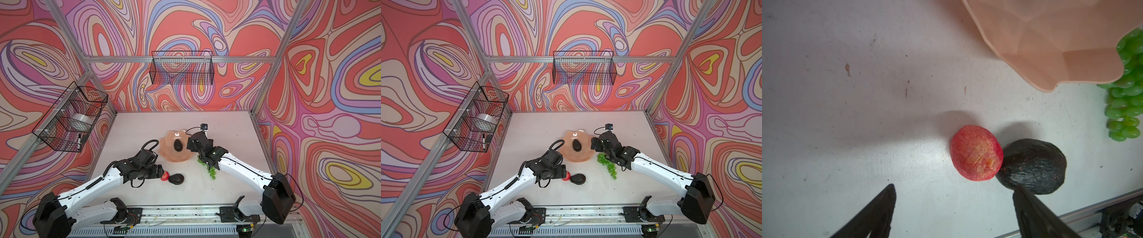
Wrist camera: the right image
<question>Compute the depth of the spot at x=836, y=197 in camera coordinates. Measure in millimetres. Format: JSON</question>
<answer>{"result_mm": 142}</answer>
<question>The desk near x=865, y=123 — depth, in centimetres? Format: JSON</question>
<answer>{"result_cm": 14.0}</answer>
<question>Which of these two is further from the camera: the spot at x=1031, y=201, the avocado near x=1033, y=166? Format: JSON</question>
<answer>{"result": "avocado near x=1033, y=166"}</answer>
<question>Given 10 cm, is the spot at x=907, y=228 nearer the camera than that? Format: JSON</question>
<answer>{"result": false}</answer>
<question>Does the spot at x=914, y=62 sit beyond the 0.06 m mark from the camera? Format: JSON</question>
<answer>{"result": true}</answer>
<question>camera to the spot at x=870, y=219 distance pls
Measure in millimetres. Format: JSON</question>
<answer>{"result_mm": 67}</answer>
